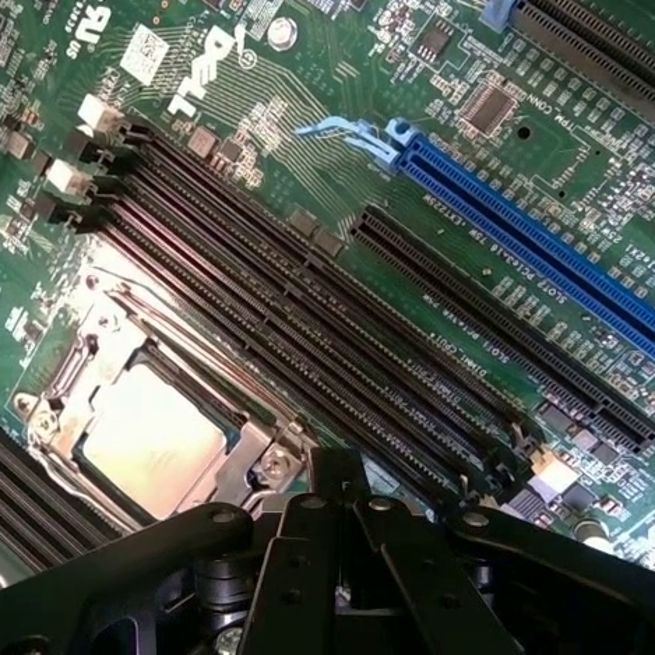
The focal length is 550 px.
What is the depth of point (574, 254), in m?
0.13
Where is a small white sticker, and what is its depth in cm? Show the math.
Pixel: (143, 57)
Endpoints: (134, 74), (156, 33)
Apparent size = √((156 - 134)² + (74 - 33)²) = 47 px
True size ≈ 1.3 cm
Depth = focal length · true size / apparent size = 550 · 1.3 / 47 = 15.2 cm
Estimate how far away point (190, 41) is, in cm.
15.2
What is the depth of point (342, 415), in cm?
15.7
